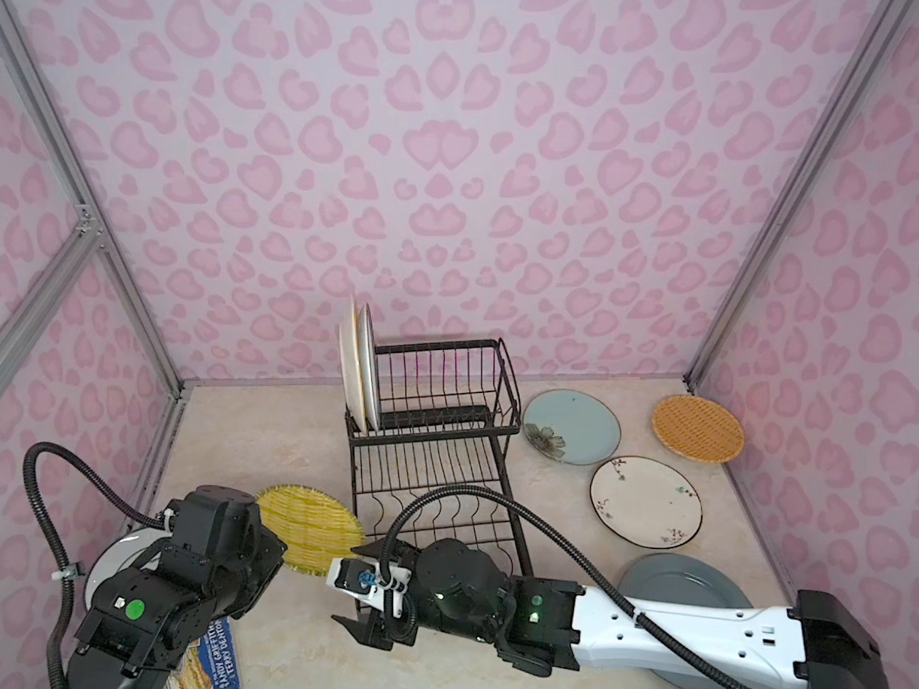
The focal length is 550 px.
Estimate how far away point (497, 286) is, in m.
1.085
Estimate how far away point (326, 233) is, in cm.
99.7
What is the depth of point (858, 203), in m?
0.822
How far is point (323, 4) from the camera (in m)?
0.751
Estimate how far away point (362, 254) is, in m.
1.032
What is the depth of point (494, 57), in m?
0.797
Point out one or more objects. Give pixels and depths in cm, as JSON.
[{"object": "star plate yellow rim", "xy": [349, 337], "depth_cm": 72.5}, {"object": "white plate orange sunburst", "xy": [370, 391], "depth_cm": 91.7}, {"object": "white plate small drawings", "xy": [642, 500], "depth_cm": 102.4}, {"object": "pale blue flower plate", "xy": [574, 427], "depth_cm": 113.2}, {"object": "orange woven tray", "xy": [699, 429], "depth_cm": 112.7}]
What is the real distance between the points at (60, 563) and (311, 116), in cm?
72.2
